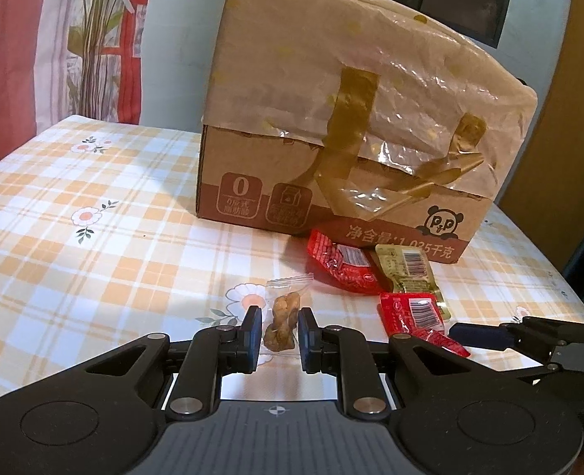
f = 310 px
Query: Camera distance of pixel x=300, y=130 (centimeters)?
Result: 23.2 centimetres.
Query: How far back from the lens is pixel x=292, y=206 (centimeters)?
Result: 27.4 centimetres.
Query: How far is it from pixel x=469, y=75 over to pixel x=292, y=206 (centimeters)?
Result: 19.6 centimetres.
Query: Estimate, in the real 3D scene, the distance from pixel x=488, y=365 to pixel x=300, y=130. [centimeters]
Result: 25.7 centimetres.
